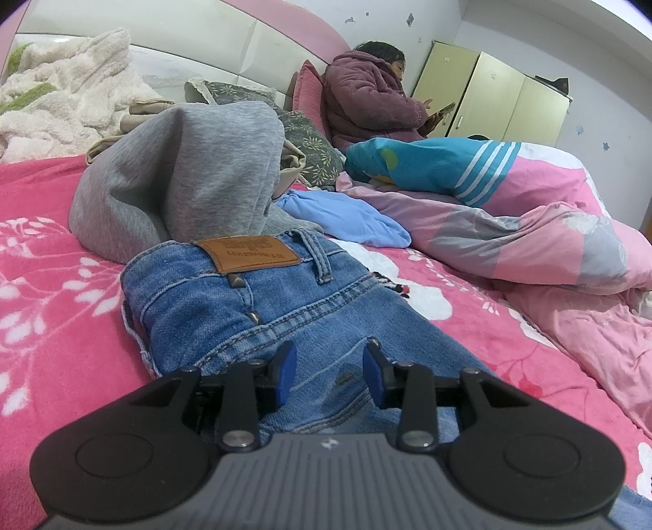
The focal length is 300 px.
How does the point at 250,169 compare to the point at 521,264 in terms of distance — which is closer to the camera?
the point at 250,169

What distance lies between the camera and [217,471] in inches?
1.95

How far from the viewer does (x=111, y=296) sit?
0.165 meters

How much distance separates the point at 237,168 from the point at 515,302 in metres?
0.555

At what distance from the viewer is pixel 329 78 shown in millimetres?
877

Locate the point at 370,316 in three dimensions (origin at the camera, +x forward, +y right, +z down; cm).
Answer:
(20.8, 2.9, 2.5)

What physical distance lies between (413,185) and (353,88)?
0.456 m

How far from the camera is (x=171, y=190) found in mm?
196

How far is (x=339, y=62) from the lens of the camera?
87.7 cm

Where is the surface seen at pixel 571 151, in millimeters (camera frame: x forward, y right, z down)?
(1634, 1885, -994)

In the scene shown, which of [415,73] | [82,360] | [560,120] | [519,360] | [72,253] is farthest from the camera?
[415,73]

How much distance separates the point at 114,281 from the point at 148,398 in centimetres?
14.9

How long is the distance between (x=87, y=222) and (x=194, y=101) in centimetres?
58.4

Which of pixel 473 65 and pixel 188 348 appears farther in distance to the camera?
pixel 473 65

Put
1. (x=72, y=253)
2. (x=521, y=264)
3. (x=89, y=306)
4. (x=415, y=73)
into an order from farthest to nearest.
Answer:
(x=415, y=73) > (x=521, y=264) > (x=72, y=253) > (x=89, y=306)

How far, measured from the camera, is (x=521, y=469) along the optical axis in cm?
4.4

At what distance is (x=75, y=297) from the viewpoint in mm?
144

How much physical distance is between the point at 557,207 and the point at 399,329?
19.07 inches

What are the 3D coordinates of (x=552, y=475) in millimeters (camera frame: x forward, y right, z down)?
(39, 46, 40)

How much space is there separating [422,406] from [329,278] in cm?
14.0

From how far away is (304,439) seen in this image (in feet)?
0.207

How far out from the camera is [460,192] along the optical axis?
559 mm

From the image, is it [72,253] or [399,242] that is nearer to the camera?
[72,253]
